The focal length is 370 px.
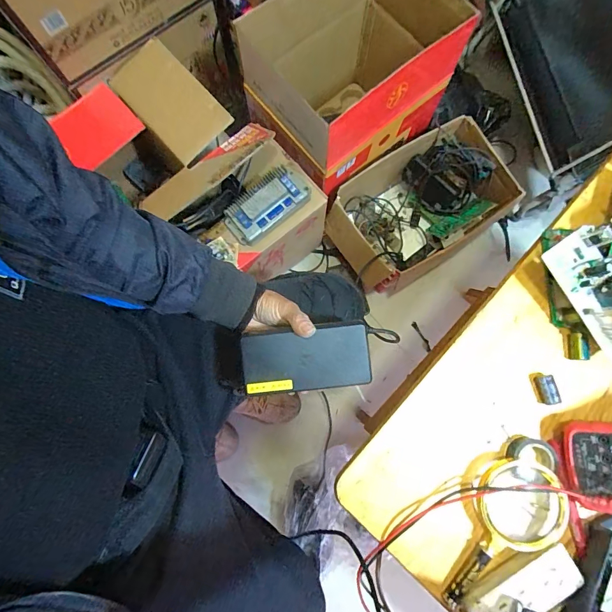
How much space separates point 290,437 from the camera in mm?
939

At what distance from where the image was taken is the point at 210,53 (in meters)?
0.917

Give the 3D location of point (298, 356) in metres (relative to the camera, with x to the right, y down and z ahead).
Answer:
(-0.010, 0.063, 0.460)

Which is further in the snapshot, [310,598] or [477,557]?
[310,598]

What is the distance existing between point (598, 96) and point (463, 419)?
0.756 m

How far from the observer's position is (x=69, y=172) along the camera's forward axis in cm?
34.1

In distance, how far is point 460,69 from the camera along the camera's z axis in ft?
3.533

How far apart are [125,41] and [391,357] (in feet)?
3.076

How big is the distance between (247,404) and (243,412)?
37 mm

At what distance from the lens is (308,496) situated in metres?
0.819

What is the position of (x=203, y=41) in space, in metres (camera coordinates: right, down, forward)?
(-0.243, -0.627, 0.873)

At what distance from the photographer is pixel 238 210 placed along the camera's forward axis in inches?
28.26

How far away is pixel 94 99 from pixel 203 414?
72.1cm

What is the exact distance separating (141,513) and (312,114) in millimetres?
659

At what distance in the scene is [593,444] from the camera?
0.382m

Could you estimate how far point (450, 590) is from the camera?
386mm

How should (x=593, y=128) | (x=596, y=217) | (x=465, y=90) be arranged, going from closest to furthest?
1. (x=596, y=217)
2. (x=593, y=128)
3. (x=465, y=90)

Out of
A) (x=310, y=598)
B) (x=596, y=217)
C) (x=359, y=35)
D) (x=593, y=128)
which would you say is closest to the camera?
(x=596, y=217)

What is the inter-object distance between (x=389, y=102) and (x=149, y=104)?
19.65 inches

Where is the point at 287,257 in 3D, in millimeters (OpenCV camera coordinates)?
(-45, -116, 886)

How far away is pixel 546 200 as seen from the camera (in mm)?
900

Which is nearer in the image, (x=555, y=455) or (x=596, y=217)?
(x=555, y=455)

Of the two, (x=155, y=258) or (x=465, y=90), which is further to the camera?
(x=465, y=90)
